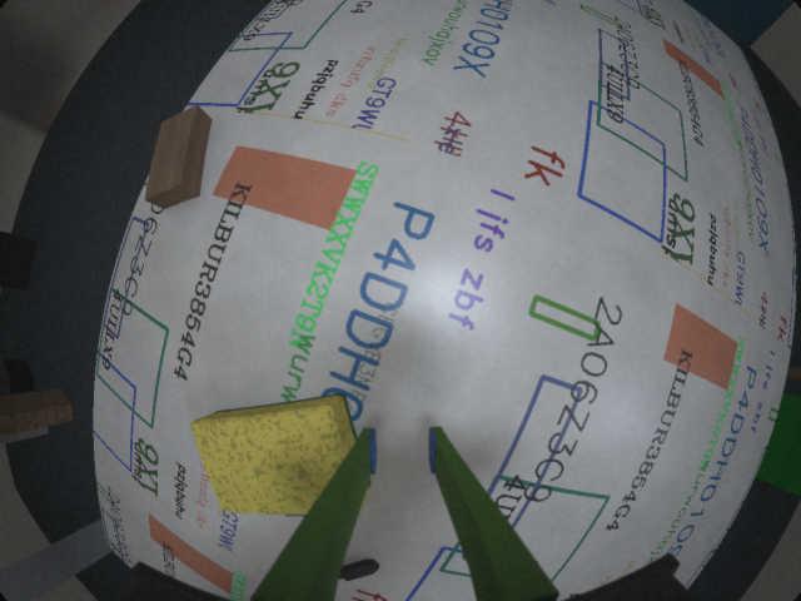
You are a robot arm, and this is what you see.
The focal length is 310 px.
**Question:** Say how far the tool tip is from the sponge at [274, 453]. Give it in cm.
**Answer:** 7.1

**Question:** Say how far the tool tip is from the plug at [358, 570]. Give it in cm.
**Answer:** 12.6

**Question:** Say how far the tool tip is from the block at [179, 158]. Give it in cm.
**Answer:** 24.4

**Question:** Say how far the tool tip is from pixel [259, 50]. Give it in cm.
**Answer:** 34.6

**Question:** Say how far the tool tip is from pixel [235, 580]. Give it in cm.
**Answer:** 24.3

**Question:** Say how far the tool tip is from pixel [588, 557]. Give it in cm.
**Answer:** 20.4

